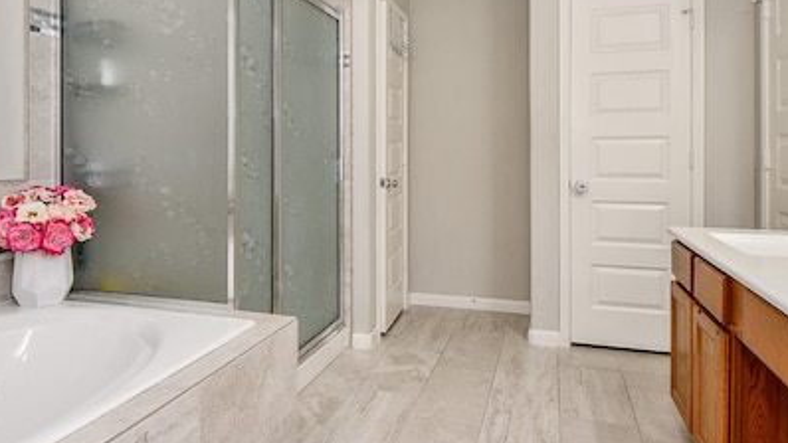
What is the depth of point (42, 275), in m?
1.931
